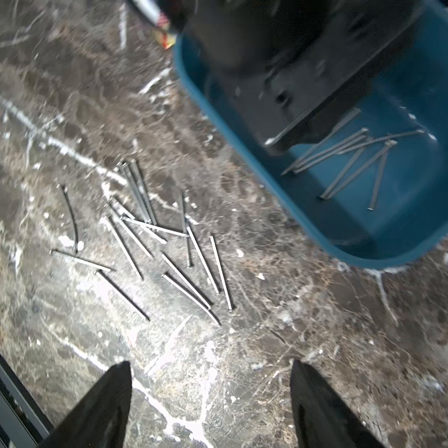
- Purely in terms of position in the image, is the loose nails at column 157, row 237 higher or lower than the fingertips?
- Higher
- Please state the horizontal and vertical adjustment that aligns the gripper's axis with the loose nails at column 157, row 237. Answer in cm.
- Left 5.3 cm, down 3.3 cm
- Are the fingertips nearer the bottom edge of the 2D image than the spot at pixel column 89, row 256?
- Yes
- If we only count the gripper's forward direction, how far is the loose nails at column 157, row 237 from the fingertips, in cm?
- Approximately 16.3 cm
